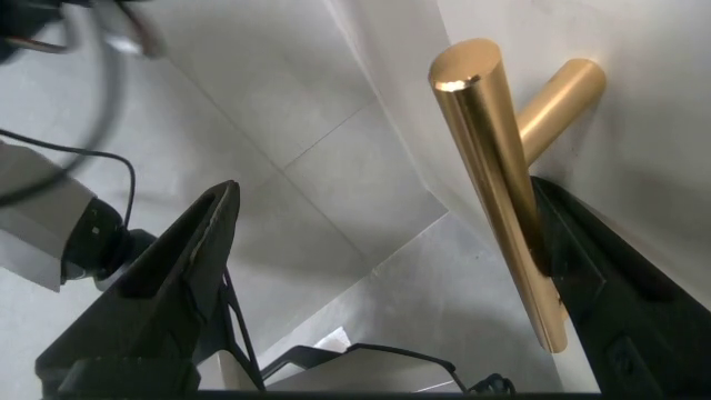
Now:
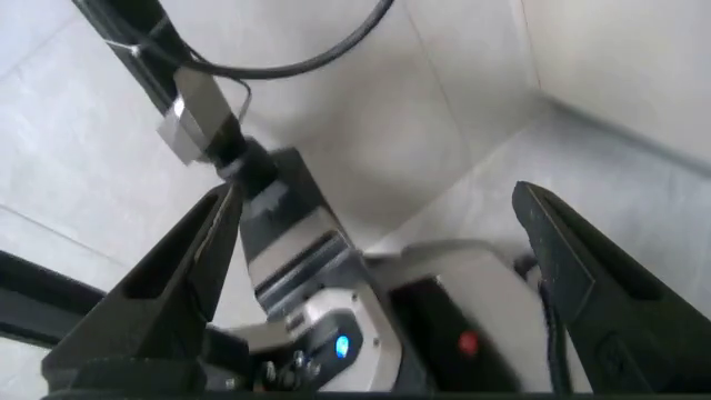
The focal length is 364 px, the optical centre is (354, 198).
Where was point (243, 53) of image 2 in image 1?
[116, 170]
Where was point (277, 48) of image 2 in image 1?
[159, 162]
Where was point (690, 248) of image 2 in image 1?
out of view
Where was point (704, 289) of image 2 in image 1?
out of view
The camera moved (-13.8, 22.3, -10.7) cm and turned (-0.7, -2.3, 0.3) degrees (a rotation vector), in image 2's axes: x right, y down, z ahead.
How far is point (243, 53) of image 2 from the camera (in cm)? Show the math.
Same point in image 1: (116, 170)
Lens distortion: small
Without the rotation = (116, 170) rotated by (0.7, 2.3, -0.3) degrees = (136, 167)
Disparity in y = 167 - 53 = 114 px
Pixels from centre = 167 - 198 = -31 px
Depth = (focal length × move down - pixels from centre × move ahead) / disparity = (364 × 22.3 - (-31) × (-10.7)) / 114 = (8117.2 - 331.7) / 114 = 7785.5 / 114 = 68.3 cm
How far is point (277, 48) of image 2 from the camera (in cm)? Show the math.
Same point in image 1: (159, 162)
Lens distortion: small
Without the rotation = (159, 162) rotated by (0.7, 2.3, -0.3) degrees = (177, 159)
Disparity in y = 159 - 48 = 111 px
Pixels from centre = 159 - 198 = -39 px
Depth = (focal length × move down - pixels from centre × move ahead) / disparity = (364 × 22.3 - (-39) × (-10.7)) / 111 = (8117.2 - 417.3) / 111 = 7699.9 / 111 = 69.4 cm
